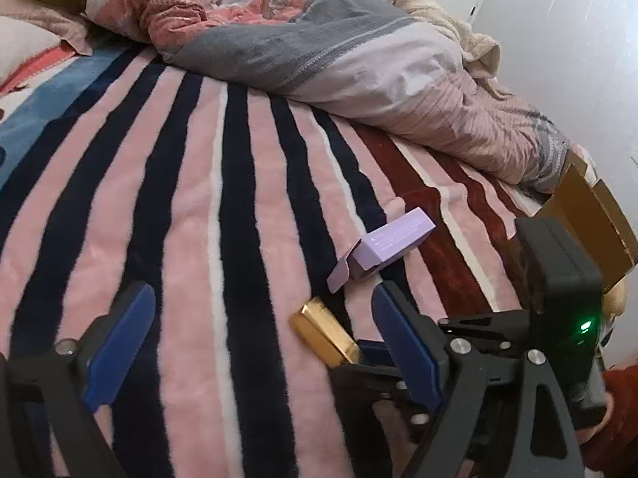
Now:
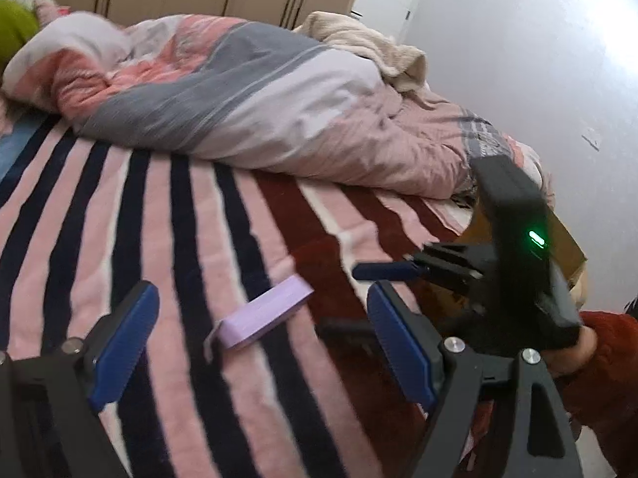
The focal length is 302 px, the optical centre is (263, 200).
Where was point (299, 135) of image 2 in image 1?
[400, 91]
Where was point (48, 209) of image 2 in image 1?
[141, 119]
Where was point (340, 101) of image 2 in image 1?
[432, 69]
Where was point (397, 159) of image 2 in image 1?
[481, 133]
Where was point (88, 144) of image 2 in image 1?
[180, 72]
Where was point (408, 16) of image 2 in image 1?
[473, 12]
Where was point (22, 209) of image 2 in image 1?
[110, 116]
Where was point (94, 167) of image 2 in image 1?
[190, 90]
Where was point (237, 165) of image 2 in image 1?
[334, 112]
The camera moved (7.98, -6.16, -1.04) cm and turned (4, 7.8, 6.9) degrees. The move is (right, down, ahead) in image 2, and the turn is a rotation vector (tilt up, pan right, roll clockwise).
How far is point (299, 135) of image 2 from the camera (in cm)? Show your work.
In image 1: (400, 91)
Lens distortion: too large to triangulate
Depth by eye ≈ 46.7 cm
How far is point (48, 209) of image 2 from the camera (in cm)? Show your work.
In image 1: (141, 119)
Lens distortion: too large to triangulate
Depth by eye ≈ 30.7 cm
